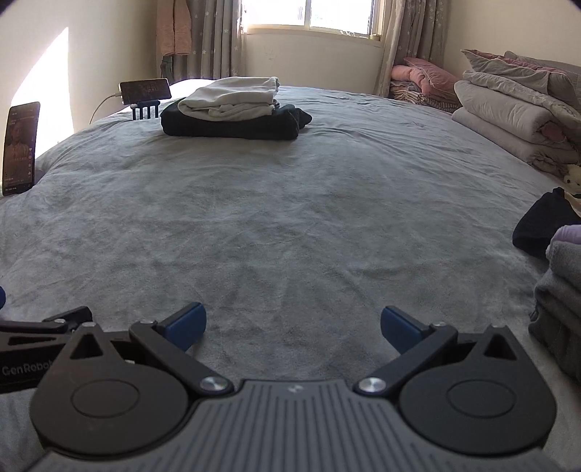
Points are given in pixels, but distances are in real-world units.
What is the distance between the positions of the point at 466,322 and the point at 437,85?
2.004 metres

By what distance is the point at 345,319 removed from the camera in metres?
0.159

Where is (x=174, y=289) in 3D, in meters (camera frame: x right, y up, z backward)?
(-0.080, -0.033, -0.169)

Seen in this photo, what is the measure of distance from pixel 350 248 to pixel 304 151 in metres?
0.237

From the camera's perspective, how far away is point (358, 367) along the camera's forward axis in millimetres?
132

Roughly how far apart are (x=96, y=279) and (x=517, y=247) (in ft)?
1.420

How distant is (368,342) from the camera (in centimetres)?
14.4

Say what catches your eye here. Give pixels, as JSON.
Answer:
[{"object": "crumpled black garment", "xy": [541, 225]}]

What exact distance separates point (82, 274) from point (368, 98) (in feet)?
4.505

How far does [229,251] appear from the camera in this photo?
0.206 metres

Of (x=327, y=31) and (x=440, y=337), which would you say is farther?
(x=327, y=31)

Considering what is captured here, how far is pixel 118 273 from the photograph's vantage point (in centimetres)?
17.5

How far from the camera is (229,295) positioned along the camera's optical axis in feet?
0.555

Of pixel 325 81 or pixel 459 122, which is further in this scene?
pixel 325 81

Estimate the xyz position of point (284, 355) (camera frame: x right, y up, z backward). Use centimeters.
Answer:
(-0.4, -6.1, -13.5)

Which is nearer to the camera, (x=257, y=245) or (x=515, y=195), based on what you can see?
(x=257, y=245)

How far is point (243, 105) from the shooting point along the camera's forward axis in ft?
1.376

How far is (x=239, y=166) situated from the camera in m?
0.335
